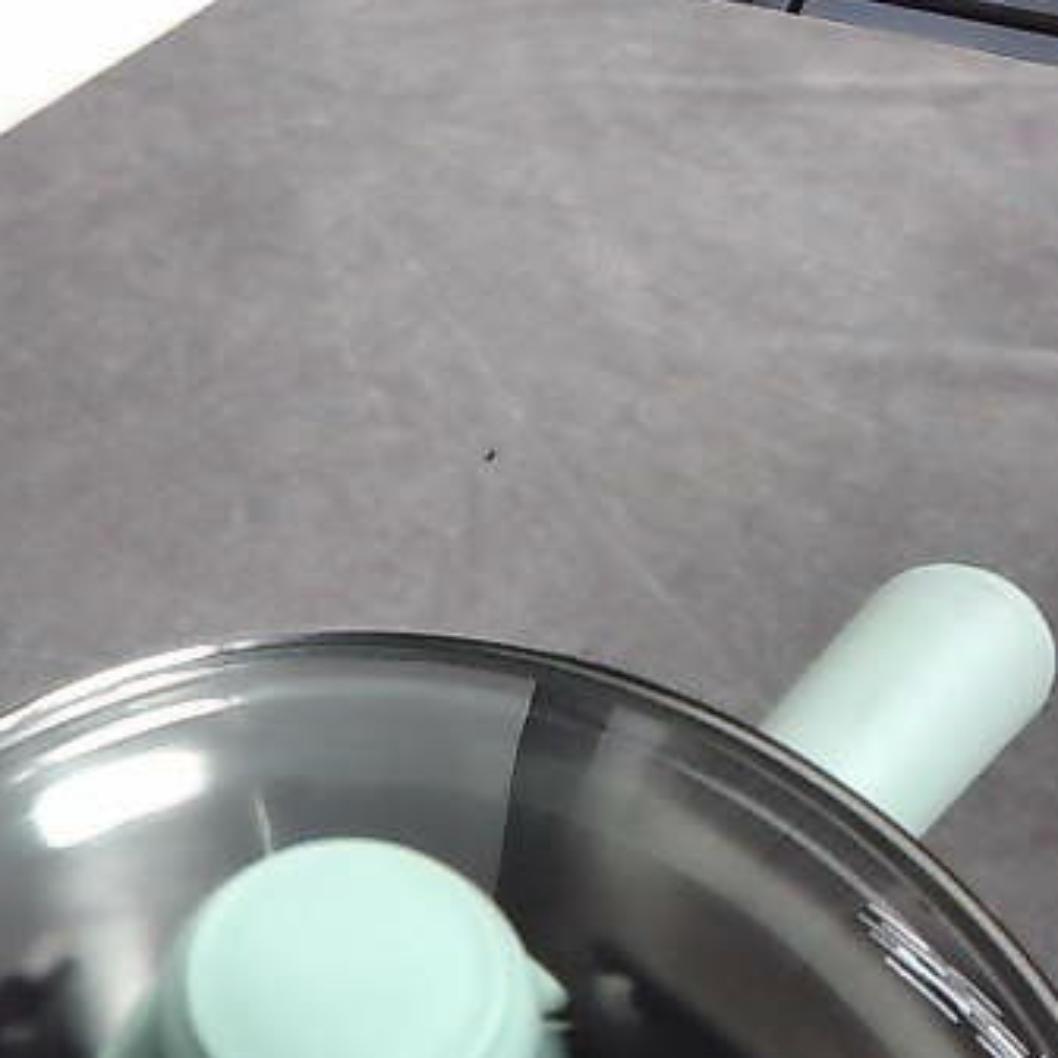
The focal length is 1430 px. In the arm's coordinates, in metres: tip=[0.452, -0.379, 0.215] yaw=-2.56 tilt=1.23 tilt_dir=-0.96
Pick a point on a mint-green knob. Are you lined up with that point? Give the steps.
Mint-green knob: pixel (347, 1024)
Going straight down, the gripper lands at: (334, 993)
Offset right in the image ≈ 0.002 m
Offset up in the image ≈ -0.010 m
Image right, in the arm's axes = (cos(yaw), sin(yaw)) = (cos(-2.56), sin(-2.56)) = (-0.836, -0.549)
Image up, in the arm's axes = (-sin(yaw), cos(yaw)) = (0.549, -0.836)
Move = offset right · image right + offset up · image up = 0.002 · (-0.836, -0.549) + (-0.010) · (0.549, -0.836) = (-0.007, 0.007) m
New position = tip + move = (0.452, -0.379) + (-0.007, 0.007) = (0.445, -0.372) m
Length of the move = √((-0.007)² + 0.007²) = 0.010 m
Lined up (within 0.02 m)? 0.010 < 0.02, so yes
